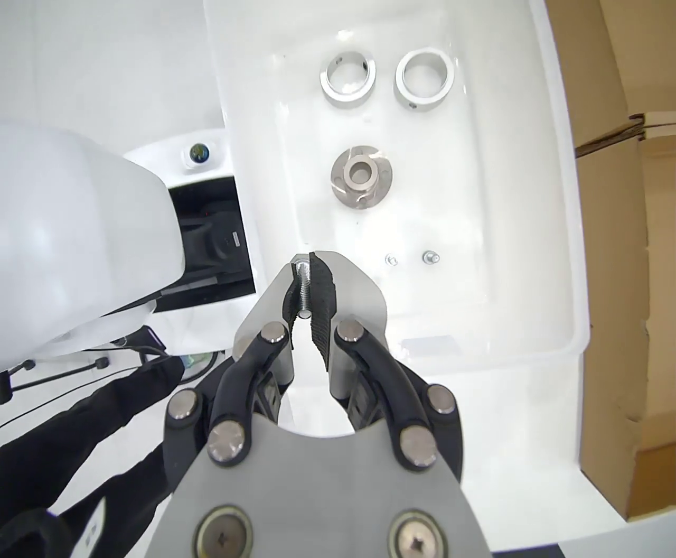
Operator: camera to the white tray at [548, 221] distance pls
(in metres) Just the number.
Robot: 0.218
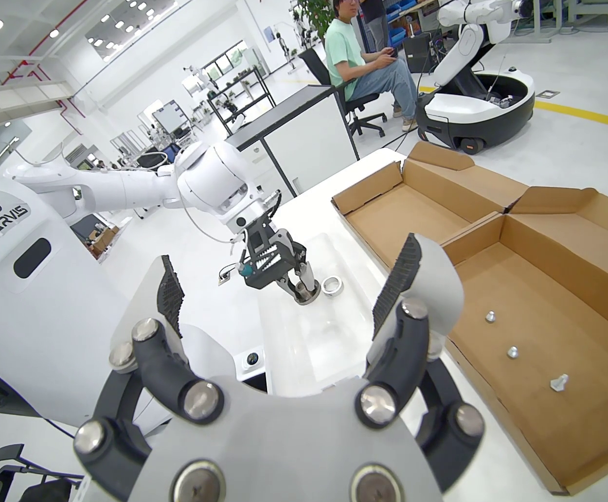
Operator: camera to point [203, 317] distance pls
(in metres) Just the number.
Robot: 1.730
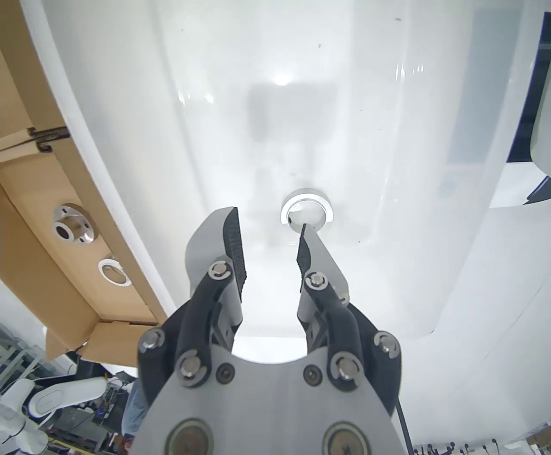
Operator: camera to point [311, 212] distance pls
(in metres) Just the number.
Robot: 0.202
